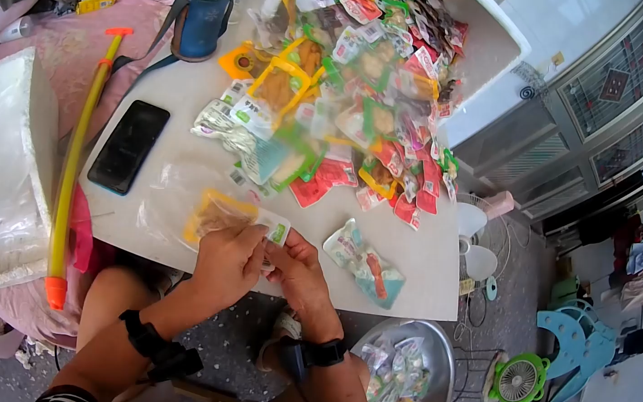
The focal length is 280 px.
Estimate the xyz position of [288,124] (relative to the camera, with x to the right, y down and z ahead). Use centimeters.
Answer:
(-5.8, -13.6, 47.9)

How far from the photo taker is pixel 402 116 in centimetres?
53.5

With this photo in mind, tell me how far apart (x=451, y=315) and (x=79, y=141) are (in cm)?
80.9

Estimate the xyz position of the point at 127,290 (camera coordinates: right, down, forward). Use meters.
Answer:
(-0.238, 0.118, 0.272)

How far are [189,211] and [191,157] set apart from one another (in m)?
0.099

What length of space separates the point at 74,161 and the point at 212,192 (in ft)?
0.757

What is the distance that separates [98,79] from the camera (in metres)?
0.352

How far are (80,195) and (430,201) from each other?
26.09 inches

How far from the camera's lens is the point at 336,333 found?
0.341 m

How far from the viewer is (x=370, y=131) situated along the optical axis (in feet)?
1.650

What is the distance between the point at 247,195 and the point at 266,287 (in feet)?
0.445

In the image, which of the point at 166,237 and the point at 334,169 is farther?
the point at 334,169

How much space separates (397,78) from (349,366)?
0.534m

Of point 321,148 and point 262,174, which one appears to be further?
point 321,148

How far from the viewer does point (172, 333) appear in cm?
25.0

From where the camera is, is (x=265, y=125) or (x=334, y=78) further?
(x=334, y=78)

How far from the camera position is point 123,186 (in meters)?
0.319

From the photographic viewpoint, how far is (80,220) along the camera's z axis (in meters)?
0.276

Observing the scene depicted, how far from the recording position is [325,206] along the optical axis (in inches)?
19.08

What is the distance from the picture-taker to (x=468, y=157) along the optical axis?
54.82 inches

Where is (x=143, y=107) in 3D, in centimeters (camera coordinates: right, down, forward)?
(-29.1, -15.6, 37.0)
